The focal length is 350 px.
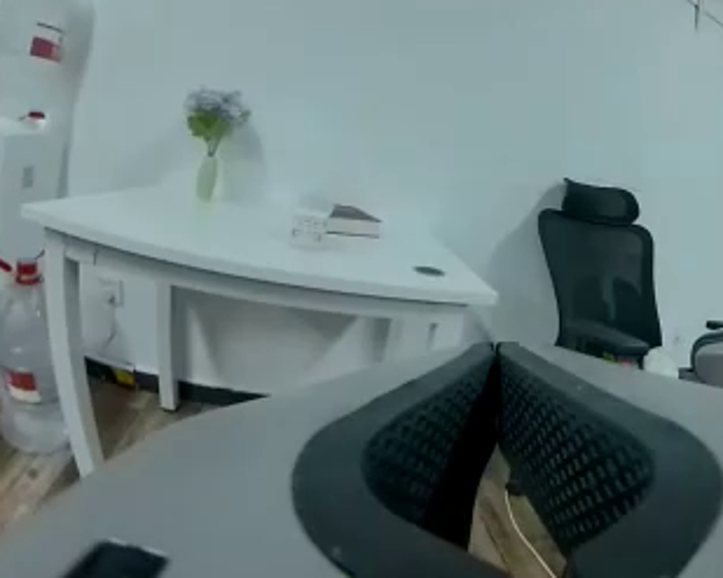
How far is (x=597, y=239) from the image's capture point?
1.11m

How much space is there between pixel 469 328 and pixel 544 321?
0.34m

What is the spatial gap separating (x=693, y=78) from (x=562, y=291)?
4.580 ft

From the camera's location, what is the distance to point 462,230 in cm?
125.5

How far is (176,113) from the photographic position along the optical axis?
3.654ft

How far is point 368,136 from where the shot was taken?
113.8 centimetres

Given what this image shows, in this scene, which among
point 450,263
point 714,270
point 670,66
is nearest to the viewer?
point 450,263

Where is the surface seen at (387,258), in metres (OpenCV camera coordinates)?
(0.056, -0.067, 0.822)

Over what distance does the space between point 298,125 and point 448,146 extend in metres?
0.52

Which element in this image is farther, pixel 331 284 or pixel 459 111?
pixel 459 111

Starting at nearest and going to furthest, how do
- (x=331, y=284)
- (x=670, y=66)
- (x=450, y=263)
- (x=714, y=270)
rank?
(x=331, y=284) → (x=450, y=263) → (x=670, y=66) → (x=714, y=270)

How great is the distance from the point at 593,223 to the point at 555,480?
4.392 ft

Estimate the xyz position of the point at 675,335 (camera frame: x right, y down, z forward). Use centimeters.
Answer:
(163.8, 38.7, 148.8)

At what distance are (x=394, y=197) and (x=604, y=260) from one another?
0.81m

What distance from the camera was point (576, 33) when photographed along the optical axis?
0.97m

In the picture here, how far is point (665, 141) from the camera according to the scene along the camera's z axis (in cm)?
112.4

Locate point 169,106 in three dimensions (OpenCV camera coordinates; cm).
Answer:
(-68.3, -54.9, 110.6)

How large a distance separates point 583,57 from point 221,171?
4.776 feet

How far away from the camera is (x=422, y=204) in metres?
1.22

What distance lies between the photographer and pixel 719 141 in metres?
1.11

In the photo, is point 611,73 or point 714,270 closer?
point 611,73

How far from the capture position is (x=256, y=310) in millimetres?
1360
